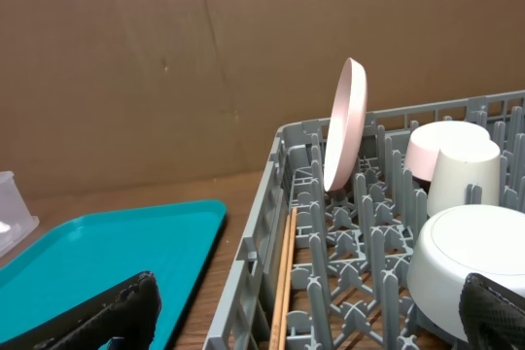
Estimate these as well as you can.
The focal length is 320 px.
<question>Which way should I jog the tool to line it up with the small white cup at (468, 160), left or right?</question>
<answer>Hmm, right.</answer>
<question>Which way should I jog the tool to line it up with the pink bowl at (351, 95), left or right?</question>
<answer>Hmm, right.</answer>
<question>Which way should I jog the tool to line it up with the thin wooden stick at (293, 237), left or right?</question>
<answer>Hmm, left.</answer>
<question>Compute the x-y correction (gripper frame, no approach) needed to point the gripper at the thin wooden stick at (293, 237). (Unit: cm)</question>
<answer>To center the thin wooden stick at (293, 237) on the tool axis, the gripper moves 2.0 centimetres left and 16.1 centimetres down.</answer>
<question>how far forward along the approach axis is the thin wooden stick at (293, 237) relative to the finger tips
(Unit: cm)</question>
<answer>Around 24.8 centimetres forward.</answer>
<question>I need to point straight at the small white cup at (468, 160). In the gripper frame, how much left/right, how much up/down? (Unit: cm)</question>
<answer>The sideways and vertical offset from the gripper's axis to the small white cup at (468, 160) is 15.4 centimetres right and 4.4 centimetres down.</answer>
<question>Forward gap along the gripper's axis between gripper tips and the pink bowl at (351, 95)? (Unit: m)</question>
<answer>Roughly 0.293 metres.</answer>
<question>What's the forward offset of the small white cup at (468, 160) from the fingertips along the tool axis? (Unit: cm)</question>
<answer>The small white cup at (468, 160) is 21.2 centimetres ahead.</answer>
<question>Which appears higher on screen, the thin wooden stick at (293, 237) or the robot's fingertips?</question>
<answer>The thin wooden stick at (293, 237) is higher in the photo.</answer>
